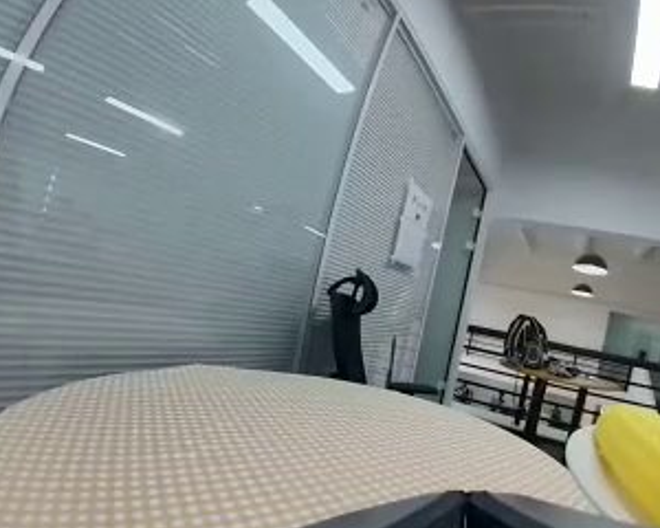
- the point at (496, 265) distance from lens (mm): 4372
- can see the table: Yes
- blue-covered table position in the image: Not visible
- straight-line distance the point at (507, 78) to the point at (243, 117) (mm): 3007
